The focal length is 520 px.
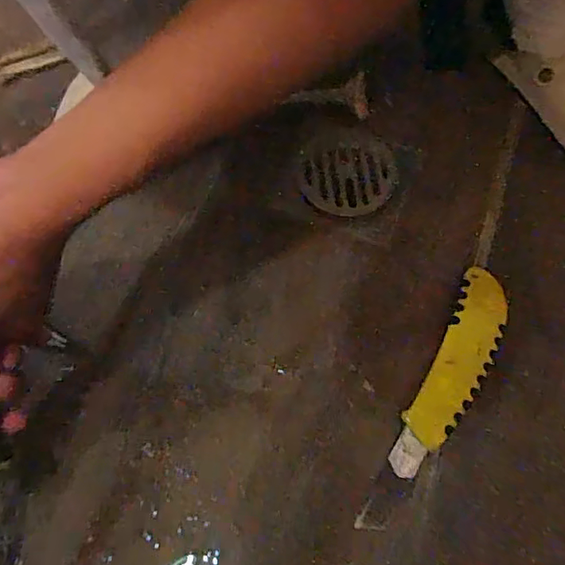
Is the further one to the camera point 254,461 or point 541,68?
point 541,68

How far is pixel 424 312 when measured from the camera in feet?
1.23

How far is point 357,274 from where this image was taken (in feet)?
1.32

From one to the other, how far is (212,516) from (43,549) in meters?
0.10

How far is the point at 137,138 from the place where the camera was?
25.9 cm

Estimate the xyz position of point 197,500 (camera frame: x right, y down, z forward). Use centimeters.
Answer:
(-5.3, 13.8, 34.1)

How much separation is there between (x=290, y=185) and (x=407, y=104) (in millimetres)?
133

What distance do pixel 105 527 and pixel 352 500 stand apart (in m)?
0.15

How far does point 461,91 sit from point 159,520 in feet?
1.35

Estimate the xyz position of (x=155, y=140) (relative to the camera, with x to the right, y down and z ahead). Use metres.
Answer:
(-0.063, -0.072, 0.262)

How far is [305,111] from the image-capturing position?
456 millimetres

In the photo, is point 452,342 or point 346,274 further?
point 346,274

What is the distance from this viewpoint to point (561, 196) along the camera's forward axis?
435mm

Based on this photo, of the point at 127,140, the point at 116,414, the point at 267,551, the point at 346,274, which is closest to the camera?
the point at 127,140

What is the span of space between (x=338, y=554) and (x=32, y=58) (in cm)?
51.2

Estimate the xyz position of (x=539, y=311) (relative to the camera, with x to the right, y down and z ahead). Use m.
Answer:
(0.212, 0.023, 0.425)

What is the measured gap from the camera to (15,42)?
562mm

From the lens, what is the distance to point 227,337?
1.271 feet

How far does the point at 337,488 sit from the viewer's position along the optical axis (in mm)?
336

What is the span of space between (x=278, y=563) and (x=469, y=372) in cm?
16.7

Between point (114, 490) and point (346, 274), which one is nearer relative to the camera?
point (114, 490)

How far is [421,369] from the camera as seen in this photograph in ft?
1.16

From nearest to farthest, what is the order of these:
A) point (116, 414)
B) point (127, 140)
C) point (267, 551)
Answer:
point (127, 140) < point (267, 551) < point (116, 414)
